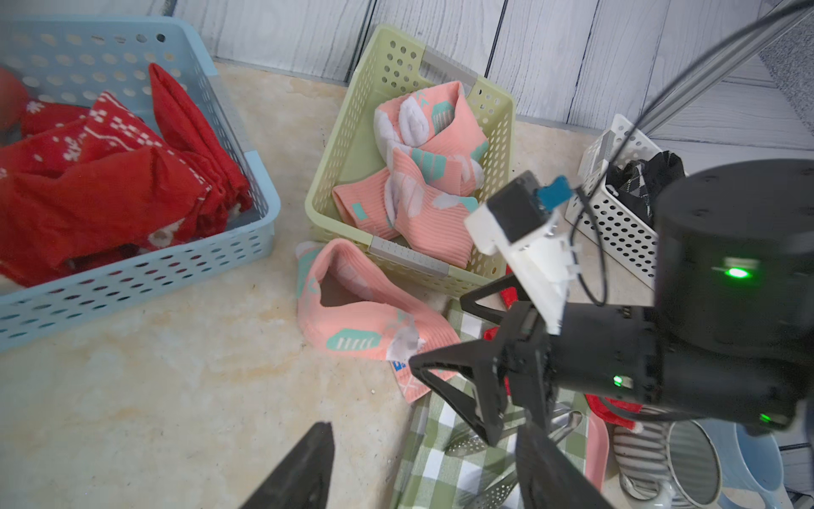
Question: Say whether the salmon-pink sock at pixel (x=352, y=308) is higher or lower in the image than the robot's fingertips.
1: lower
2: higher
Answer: 2

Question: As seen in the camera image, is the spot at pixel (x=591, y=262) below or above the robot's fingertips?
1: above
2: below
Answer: 1

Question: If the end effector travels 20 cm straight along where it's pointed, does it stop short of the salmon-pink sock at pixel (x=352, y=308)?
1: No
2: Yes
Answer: 1

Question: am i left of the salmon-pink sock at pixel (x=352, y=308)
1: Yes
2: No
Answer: 2

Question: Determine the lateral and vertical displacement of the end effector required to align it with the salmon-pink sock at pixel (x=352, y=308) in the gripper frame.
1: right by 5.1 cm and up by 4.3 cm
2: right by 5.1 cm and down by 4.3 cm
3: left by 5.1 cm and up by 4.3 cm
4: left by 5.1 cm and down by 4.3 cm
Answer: 4

